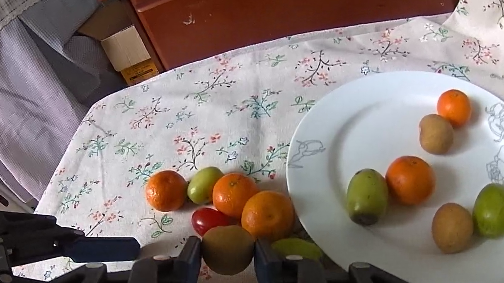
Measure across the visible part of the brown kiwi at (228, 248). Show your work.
True size ≈ 2.3 cm
Edges: (228, 226), (228, 275)
Size in pixels = 275 − 226 = 49 px
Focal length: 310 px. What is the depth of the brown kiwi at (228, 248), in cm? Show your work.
Depth = focal length × true size / size in pixels = 310 × 2.3 / 49 = 14.6 cm
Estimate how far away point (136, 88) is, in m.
0.402
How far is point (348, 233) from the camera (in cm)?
16.7
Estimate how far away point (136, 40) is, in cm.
49.1
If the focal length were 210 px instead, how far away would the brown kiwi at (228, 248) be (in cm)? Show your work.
Depth = focal length × true size / size in pixels = 210 × 2.3 / 49 = 9.9 cm
